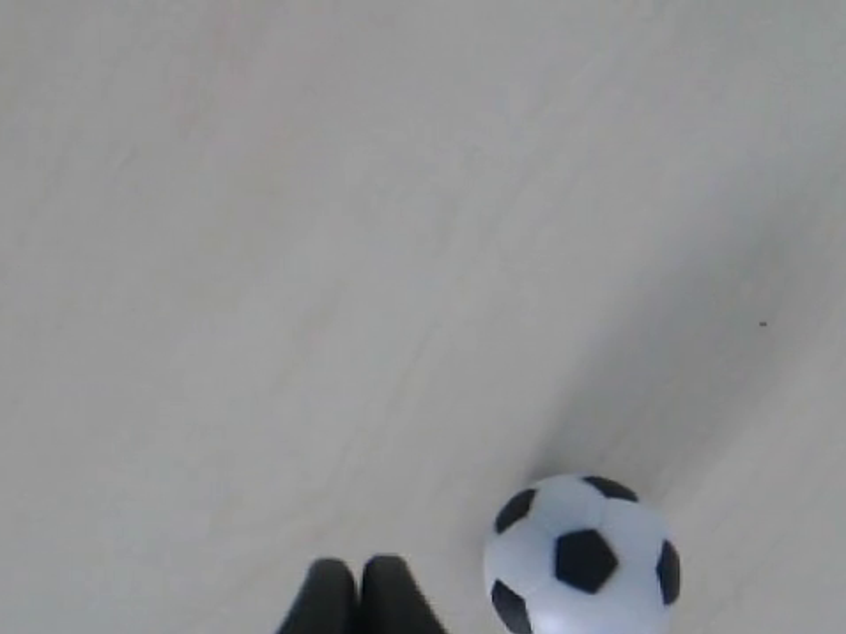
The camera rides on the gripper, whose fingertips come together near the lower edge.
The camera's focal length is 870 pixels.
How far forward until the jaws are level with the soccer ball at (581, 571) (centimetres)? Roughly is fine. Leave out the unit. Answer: 3
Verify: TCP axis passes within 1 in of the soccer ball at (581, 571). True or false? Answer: false
